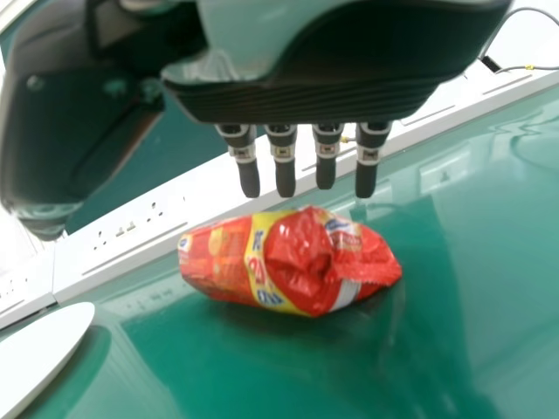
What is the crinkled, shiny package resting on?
The crinkled package is resting on the table.
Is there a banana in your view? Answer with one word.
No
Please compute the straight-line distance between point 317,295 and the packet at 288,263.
Approximately 0.019 m.
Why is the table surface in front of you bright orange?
The table surface is actually green, not orange.
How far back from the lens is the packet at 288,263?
Approximately 0.126 m.
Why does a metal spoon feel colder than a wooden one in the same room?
Metal conducts heat away from your hand faster than wood does.
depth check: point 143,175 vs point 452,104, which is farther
Point 143,175.
